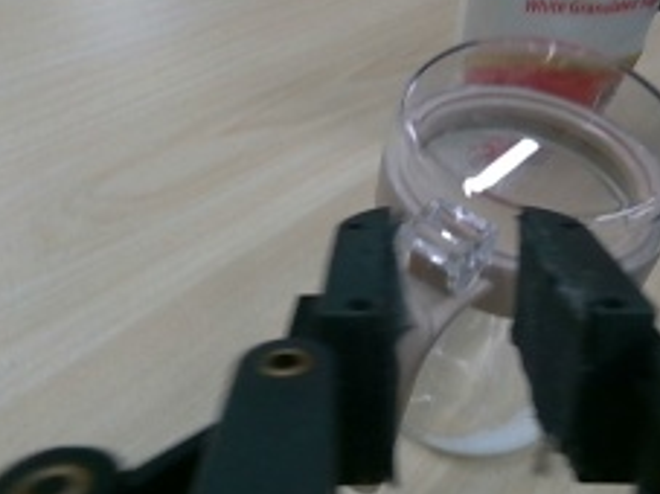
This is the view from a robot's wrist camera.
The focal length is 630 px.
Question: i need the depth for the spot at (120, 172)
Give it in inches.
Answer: approx. 11.3 in

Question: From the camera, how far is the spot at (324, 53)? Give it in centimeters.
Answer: approx. 37.5 cm

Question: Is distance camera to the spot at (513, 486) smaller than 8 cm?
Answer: no

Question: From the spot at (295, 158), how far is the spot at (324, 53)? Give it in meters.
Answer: approx. 0.103 m

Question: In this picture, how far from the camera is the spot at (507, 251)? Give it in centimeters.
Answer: approx. 12.5 cm

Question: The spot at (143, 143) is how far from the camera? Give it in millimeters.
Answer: approx. 303 mm

